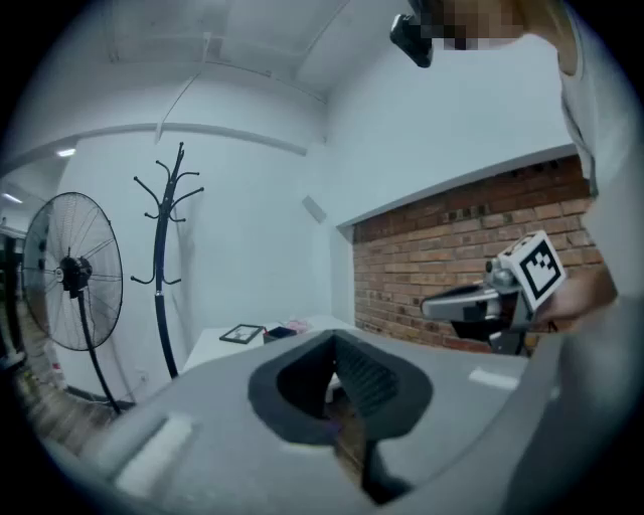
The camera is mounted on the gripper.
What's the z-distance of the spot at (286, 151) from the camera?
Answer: 1.100 meters
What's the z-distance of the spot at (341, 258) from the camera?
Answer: 1.109 meters
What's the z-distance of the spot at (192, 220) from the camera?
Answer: 0.734 meters
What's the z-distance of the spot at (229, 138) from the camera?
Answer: 0.855 meters
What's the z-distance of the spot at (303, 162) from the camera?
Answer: 1.177 meters
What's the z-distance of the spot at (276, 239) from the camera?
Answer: 1.015 meters
